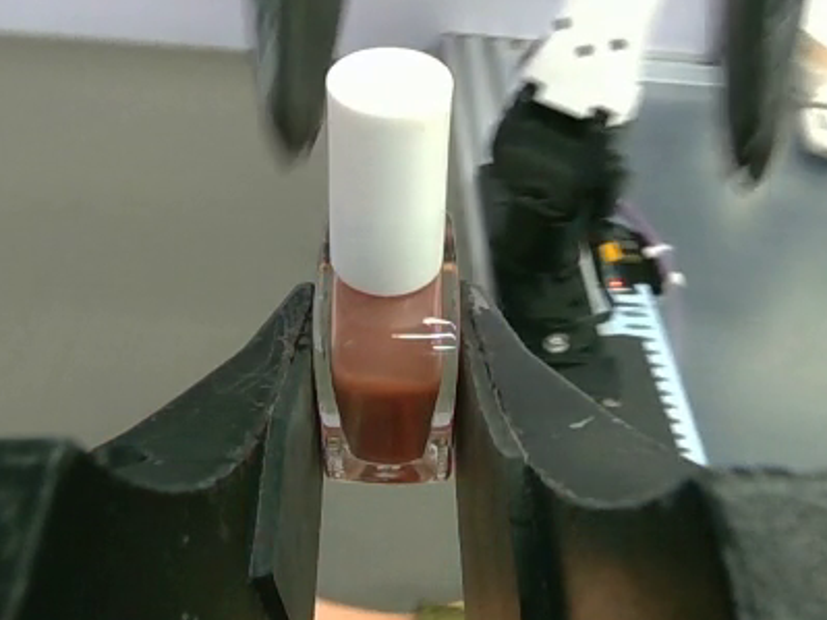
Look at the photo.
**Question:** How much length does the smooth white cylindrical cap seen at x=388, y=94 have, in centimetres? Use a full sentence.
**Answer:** The longest side of the smooth white cylindrical cap seen at x=388, y=94 is approximately 3.3 cm.

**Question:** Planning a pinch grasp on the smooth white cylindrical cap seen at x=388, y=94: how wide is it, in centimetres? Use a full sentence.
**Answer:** The smooth white cylindrical cap seen at x=388, y=94 is roughly 1.5 cm across.

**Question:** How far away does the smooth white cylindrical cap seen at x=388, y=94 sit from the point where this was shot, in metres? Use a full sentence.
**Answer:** The smooth white cylindrical cap seen at x=388, y=94 sits 0.096 m from the camera.

